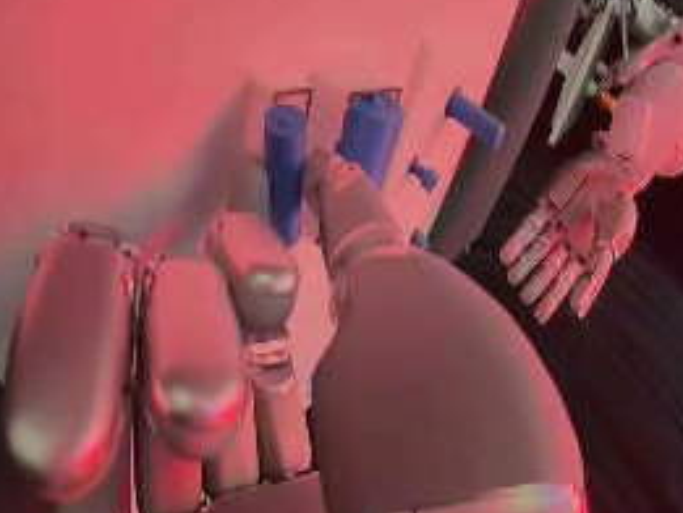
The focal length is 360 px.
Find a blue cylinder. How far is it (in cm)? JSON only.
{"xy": [372, 119], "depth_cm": 14.4}
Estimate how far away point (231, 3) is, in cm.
10.4
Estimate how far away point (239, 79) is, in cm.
12.3
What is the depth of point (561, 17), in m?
0.41
